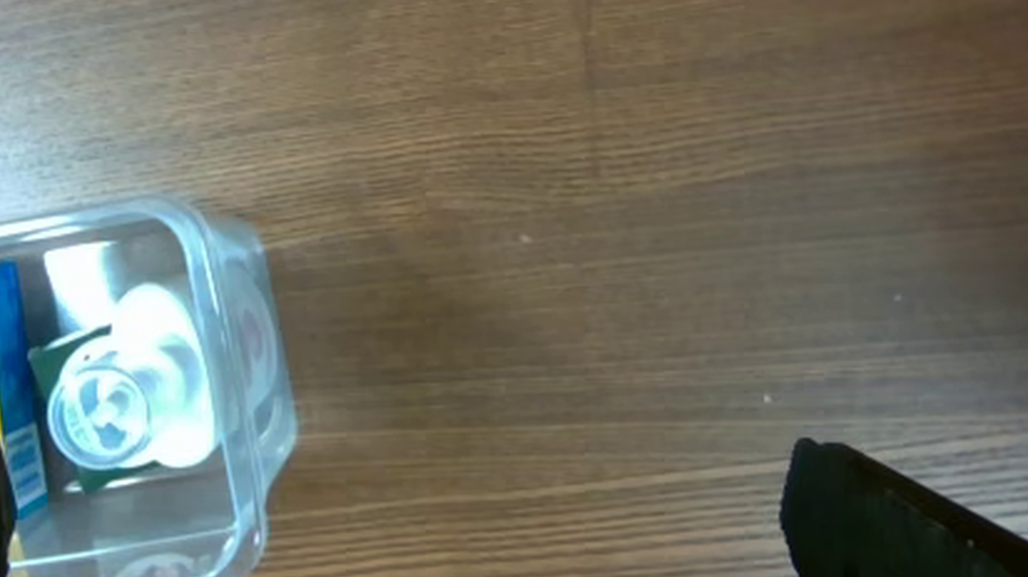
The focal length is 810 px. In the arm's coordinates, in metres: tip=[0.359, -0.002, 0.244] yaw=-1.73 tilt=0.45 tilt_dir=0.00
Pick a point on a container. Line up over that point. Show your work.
Container: pixel (180, 371)
Spot straight below the gripper: (467, 270)
Gap right in the image ≈ -0.111 m
Gap up in the image ≈ -0.037 m
Image right, in the arm's axes = (cos(yaw), sin(yaw)) = (cos(-1.73), sin(-1.73)) = (-0.159, -0.987)
Image up, in the arm's axes = (-sin(yaw), cos(yaw)) = (0.987, -0.159)
Move = gap right × image right + gap up × image up = -0.111 × (-0.159, -0.987) + (-0.037) × (0.987, -0.159) = (-0.019, 0.115) m
Goal = tip + move = (0.359, -0.002) + (-0.019, 0.115) = (0.340, 0.113) m
Length of the move = √((-0.019)² + 0.115²) = 0.117 m
Already lined up (within 0.02 m)? 0.117 ≥ 0.02, so no
